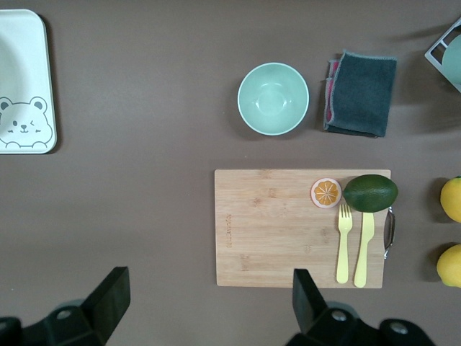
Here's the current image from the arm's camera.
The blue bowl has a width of 4.8 inches.
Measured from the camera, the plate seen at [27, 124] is 22.0 inches away.
